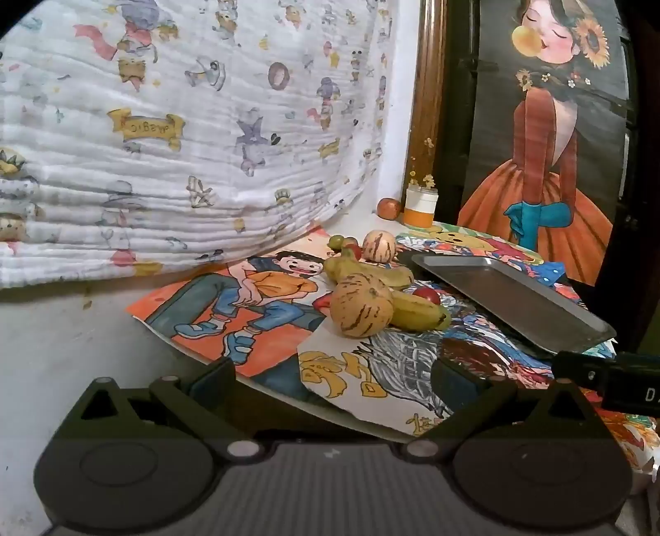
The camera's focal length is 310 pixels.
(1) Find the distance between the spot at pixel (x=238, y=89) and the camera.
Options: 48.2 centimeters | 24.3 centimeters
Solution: 24.3 centimeters
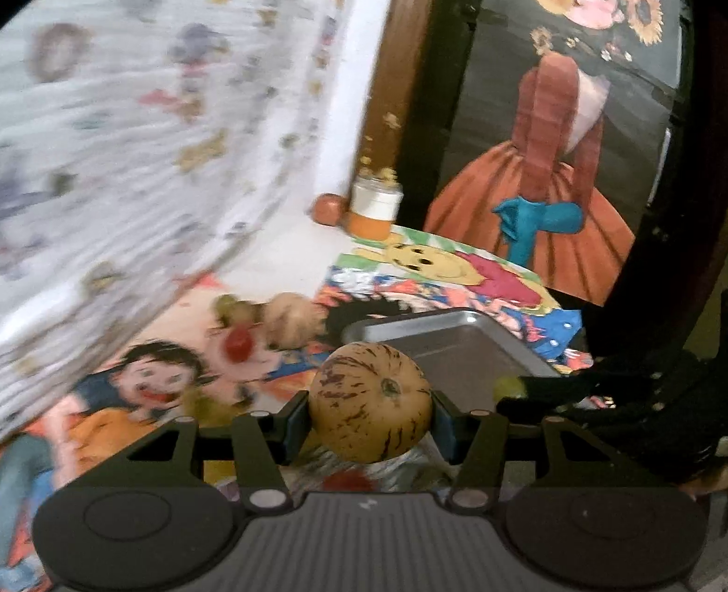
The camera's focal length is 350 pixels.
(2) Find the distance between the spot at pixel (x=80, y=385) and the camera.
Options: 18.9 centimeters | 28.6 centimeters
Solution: 18.9 centimeters
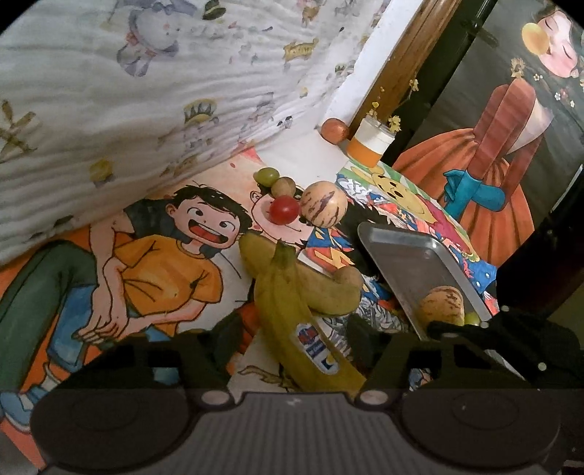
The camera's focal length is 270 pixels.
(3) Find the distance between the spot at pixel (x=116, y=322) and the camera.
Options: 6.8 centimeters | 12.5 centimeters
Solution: 12.5 centimeters
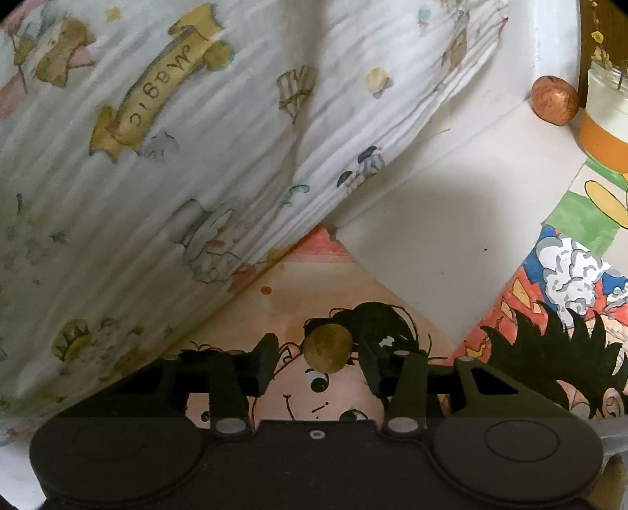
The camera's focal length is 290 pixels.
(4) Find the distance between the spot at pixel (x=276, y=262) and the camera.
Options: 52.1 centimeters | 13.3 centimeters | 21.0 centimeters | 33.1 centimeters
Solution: 21.0 centimeters
